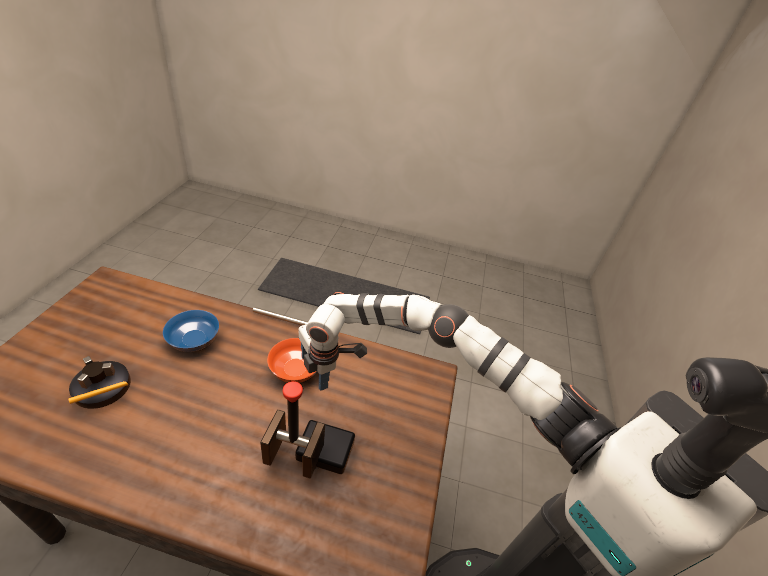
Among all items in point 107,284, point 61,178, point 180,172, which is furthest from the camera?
point 180,172

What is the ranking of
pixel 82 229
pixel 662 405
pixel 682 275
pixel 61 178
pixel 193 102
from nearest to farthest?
1. pixel 662 405
2. pixel 682 275
3. pixel 61 178
4. pixel 82 229
5. pixel 193 102

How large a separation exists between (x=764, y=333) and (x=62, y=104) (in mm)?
3499

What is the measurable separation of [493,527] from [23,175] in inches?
116.73

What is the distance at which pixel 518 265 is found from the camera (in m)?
3.42

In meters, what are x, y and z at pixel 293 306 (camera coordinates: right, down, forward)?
(-0.579, 0.118, 2.767)

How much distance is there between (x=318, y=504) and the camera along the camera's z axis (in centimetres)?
110.5

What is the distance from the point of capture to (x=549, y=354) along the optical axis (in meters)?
2.74

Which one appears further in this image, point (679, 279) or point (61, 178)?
point (61, 178)

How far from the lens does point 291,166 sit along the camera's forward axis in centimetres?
342.0

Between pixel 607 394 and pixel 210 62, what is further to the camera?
pixel 210 62

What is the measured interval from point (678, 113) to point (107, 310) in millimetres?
3099

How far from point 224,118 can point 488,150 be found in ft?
6.55

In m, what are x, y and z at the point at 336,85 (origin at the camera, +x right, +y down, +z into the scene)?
(-0.323, -1.378, 2.941)

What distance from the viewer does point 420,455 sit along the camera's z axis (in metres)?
1.24

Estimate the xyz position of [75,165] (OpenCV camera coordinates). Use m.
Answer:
(-1.868, -0.742, 2.618)

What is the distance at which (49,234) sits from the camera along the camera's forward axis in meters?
2.57

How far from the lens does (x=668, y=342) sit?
2.11 m

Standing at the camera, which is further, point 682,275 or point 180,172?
point 180,172

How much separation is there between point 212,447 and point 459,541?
1221 mm

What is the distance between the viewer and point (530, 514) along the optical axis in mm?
1971

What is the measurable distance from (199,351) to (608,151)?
268.7 centimetres

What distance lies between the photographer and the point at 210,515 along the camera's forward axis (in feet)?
3.46
